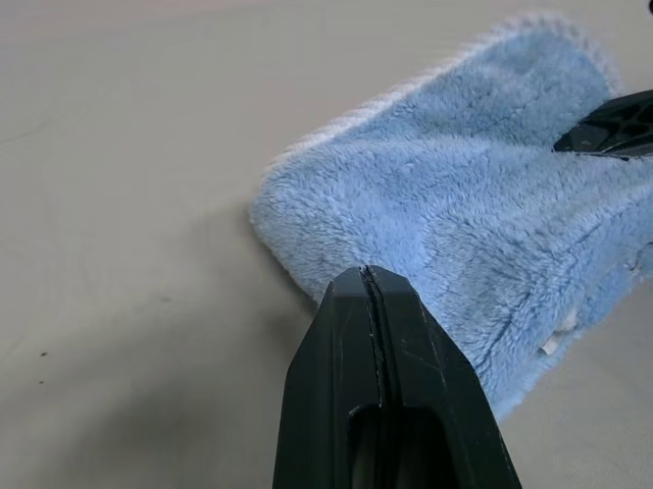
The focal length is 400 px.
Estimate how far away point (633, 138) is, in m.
0.16
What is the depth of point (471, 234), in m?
0.13
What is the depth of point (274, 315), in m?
0.15
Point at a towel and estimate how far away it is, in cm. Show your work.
Pixel: (439, 185)
Endpoints: (380, 96), (598, 320)
Apparent size = √((598 - 380)² + (320 - 96)²) = 313 px
Physical size ≈ 11.0 cm
Distance = focal length · physical size / apparent size = 400 · 11.0 / 313 = 14.1 cm
